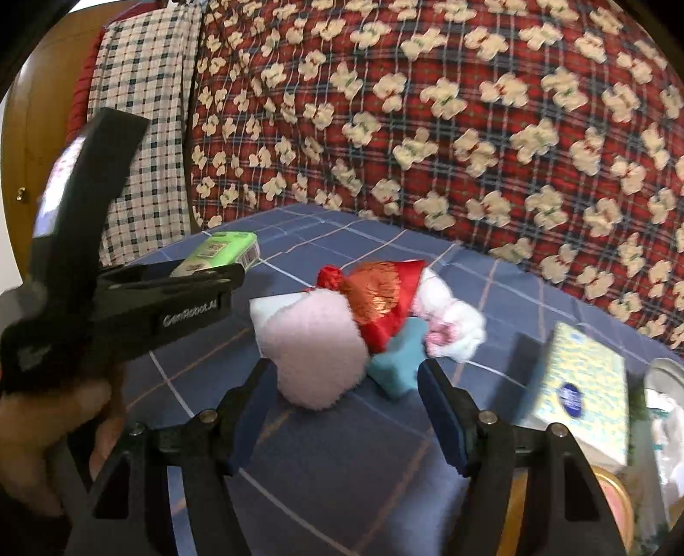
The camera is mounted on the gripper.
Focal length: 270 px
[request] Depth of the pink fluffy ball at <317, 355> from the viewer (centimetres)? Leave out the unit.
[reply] 15.7
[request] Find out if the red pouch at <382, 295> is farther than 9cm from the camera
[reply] Yep.
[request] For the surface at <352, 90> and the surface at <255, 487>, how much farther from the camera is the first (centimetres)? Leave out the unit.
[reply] 29.7
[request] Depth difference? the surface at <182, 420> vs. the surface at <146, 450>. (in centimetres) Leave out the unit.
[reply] 9.2
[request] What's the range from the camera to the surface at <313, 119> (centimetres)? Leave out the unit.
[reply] 47.8
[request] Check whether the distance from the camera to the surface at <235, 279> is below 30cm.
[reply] Yep.
